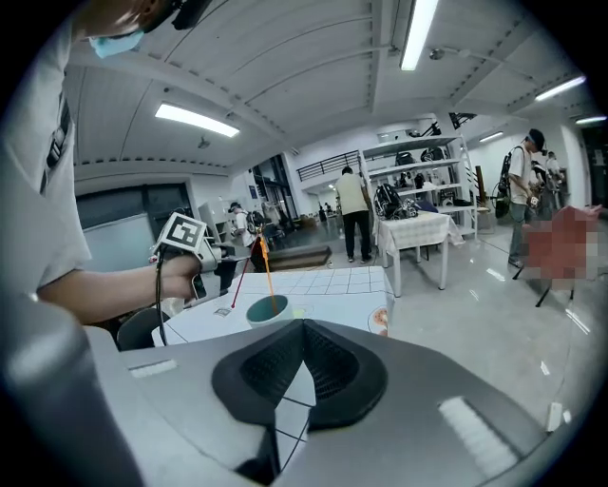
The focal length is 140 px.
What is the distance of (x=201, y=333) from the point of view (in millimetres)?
379

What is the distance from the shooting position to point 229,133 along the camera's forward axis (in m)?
1.649

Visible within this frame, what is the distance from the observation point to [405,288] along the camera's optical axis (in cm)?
141.8

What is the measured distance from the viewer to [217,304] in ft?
1.817

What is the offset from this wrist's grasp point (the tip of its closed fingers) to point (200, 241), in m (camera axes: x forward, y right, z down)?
(0.109, -0.170, -0.063)

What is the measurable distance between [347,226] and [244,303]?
84.41 inches

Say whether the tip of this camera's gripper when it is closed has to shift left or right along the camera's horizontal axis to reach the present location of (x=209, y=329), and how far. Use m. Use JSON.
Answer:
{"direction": "left", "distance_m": 0.314}

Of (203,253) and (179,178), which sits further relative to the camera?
(179,178)

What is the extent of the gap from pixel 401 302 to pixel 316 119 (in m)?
3.465

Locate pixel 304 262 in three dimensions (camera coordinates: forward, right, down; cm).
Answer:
(294.5, 0.2, 33.4)

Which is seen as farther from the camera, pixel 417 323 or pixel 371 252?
pixel 371 252

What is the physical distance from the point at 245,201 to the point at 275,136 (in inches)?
85.79

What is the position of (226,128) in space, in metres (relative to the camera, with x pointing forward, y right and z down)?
(1.523, -1.082, -1.643)

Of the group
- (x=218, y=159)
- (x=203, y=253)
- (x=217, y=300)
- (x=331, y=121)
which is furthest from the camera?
(x=218, y=159)

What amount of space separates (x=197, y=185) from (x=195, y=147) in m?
0.870

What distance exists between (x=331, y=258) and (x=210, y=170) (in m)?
3.490

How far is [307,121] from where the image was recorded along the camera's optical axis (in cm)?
238.3

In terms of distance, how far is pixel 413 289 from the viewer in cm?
134.9

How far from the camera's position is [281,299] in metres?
0.263

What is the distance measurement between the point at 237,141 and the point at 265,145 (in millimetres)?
720

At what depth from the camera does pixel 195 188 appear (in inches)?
101.85

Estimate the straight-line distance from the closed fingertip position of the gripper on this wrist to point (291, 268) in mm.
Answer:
2966

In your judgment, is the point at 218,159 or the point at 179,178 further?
the point at 218,159

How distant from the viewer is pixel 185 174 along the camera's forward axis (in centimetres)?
233.1

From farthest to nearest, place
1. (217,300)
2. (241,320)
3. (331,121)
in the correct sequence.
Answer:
(331,121) > (217,300) > (241,320)

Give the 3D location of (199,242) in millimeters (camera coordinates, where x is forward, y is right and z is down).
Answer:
(213, -179, -8)

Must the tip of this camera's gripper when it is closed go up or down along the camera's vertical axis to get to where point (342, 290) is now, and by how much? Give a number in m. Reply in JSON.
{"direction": "down", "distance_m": 0.085}
